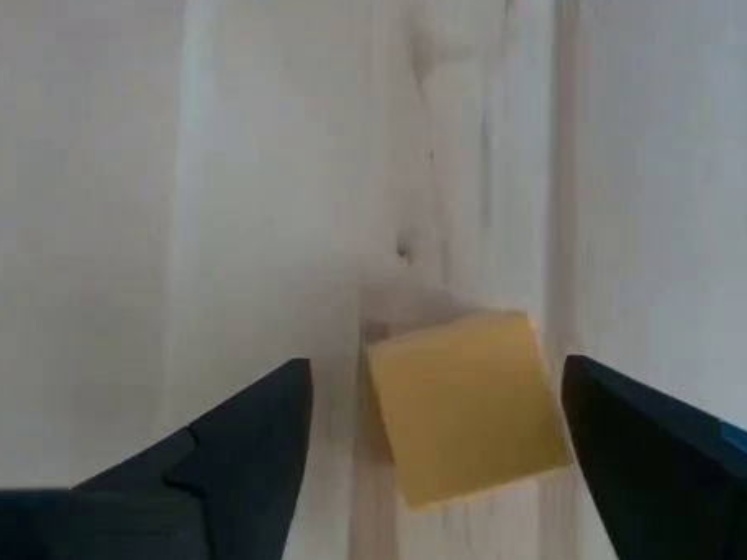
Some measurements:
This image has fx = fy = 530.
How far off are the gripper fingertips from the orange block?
~15 millimeters
